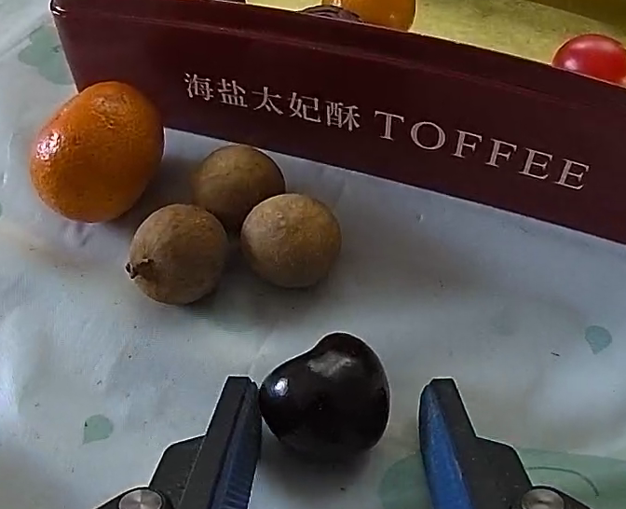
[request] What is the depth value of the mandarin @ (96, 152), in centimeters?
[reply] 14 cm
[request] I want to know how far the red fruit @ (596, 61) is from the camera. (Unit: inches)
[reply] 7 in
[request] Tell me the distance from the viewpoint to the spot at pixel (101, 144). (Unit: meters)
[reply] 0.14 m
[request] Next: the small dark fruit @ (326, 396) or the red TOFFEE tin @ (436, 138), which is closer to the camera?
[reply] the small dark fruit
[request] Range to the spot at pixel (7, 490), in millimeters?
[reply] 116 mm
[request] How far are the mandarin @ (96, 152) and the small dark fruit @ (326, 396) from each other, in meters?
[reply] 0.09 m
